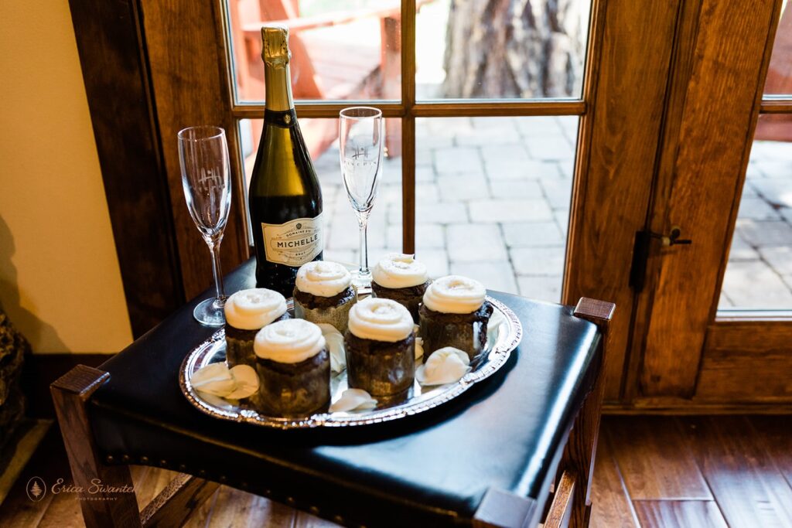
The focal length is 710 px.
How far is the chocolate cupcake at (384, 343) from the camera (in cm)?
80.2
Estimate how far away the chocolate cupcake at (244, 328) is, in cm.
83.2
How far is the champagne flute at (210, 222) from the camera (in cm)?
96.7
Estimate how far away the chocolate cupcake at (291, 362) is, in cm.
76.7
